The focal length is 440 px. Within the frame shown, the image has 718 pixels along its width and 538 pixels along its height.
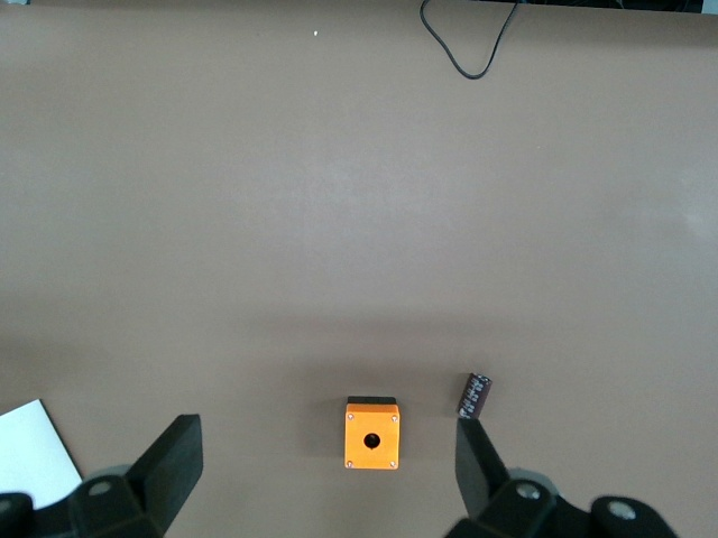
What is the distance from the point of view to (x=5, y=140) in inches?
24.22

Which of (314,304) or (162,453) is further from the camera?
(314,304)

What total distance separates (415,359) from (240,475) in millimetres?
316

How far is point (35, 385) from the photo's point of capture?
2.097 feet

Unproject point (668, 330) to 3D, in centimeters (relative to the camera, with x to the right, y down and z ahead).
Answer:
(44.9, 8.7, 63.1)

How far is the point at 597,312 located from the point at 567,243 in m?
0.110

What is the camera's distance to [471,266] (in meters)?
0.625

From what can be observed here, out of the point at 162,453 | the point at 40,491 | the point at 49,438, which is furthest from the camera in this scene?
the point at 49,438

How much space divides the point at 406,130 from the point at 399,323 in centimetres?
27.5

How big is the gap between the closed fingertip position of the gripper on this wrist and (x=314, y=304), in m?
0.469

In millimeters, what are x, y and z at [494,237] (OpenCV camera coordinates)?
(190, -48, 622)

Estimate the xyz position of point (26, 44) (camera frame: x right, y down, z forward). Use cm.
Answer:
(-47.1, -31.9, 60.6)

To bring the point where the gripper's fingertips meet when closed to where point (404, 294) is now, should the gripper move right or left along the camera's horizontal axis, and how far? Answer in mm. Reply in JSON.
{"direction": "right", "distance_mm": 72}

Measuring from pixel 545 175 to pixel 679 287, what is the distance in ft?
0.843

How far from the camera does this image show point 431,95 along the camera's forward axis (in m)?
0.610

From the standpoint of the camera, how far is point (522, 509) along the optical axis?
9.8cm

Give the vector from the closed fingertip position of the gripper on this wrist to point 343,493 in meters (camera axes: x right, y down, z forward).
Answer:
(-0.016, 0.276, 0.485)

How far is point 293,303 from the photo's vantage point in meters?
0.629

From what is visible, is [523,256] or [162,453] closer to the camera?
[162,453]

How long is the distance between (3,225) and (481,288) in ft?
2.290

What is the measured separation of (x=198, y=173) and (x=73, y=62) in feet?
0.766

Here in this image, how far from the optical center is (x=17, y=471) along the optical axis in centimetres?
56.7

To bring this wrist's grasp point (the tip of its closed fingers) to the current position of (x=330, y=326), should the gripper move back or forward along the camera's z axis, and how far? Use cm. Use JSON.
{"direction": "forward", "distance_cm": 46.7}

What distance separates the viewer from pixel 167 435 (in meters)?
0.133

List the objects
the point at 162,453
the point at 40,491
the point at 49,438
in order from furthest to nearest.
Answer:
1. the point at 49,438
2. the point at 40,491
3. the point at 162,453

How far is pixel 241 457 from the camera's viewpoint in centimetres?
64.5

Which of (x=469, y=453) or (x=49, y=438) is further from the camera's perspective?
(x=49, y=438)
